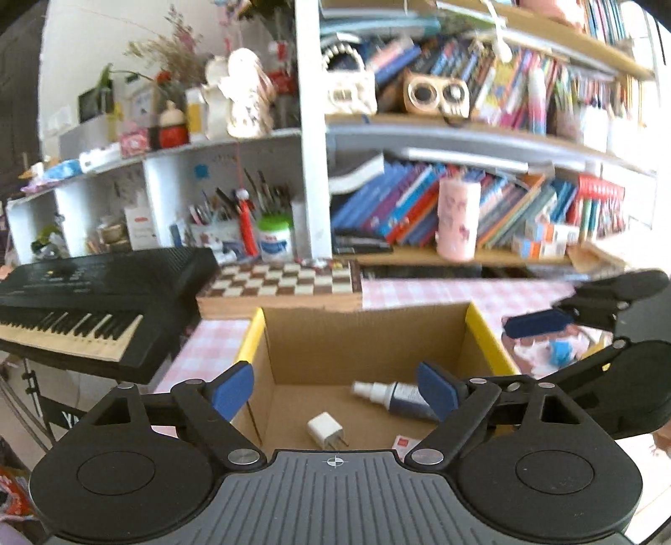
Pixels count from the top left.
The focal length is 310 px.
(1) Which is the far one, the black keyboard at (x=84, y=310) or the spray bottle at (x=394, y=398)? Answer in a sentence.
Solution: Between the black keyboard at (x=84, y=310) and the spray bottle at (x=394, y=398), the object deeper in the scene is the black keyboard.
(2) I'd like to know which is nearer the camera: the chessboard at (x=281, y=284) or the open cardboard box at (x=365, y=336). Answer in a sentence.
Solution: Looking at the chessboard at (x=281, y=284) and the open cardboard box at (x=365, y=336), the camera sits closer to the open cardboard box.
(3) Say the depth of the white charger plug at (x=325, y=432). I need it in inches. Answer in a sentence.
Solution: In this image, the depth of the white charger plug at (x=325, y=432) is roughly 11.1 inches.
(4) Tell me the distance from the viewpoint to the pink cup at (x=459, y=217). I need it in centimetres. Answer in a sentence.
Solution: The pink cup at (x=459, y=217) lies at roughly 56.9 centimetres from the camera.
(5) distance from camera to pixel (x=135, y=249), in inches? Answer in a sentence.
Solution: Pixel (x=135, y=249) lies at roughly 28.7 inches from the camera.
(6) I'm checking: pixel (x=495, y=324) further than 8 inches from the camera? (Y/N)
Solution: Y
